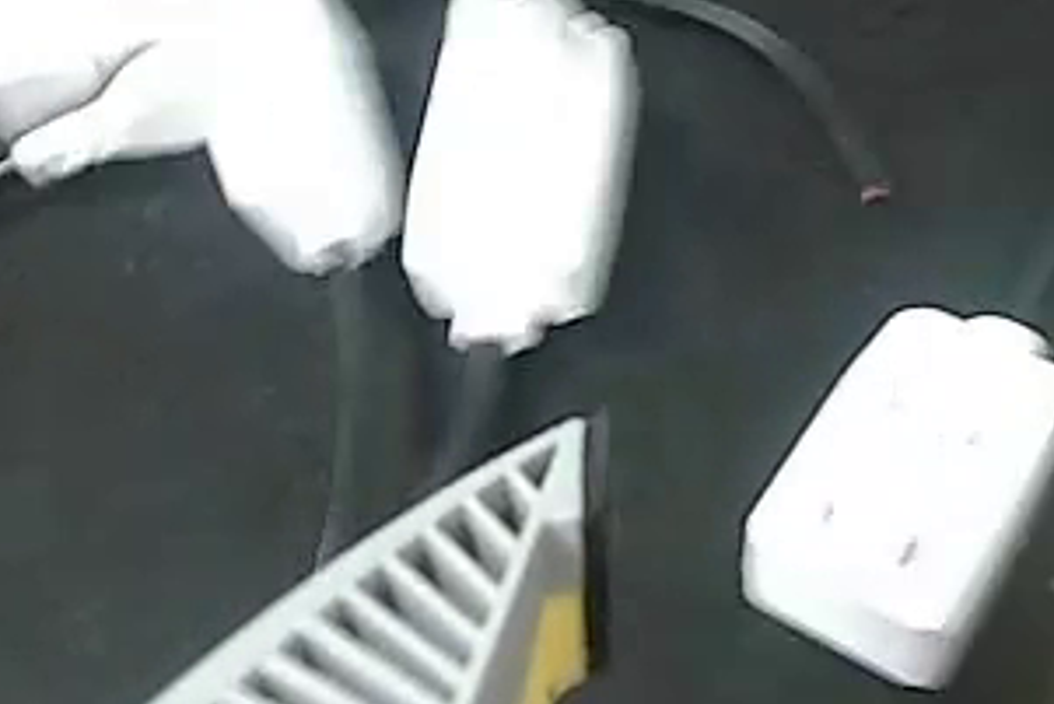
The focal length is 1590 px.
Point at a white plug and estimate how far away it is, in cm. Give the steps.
Position in the image: (887, 523)
Edges: (825, 641), (1000, 321)
Span in the image = sqrt((1000 - 825)^2 + (641 - 321)^2) = 365 px
Actual span ≈ 5.3 cm
Depth = focal length * actual span / span in the image = 1590 * 5.3 / 365 = 23.1 cm
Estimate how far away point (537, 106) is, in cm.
25.6
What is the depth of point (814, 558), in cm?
21.4
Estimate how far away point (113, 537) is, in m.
0.247
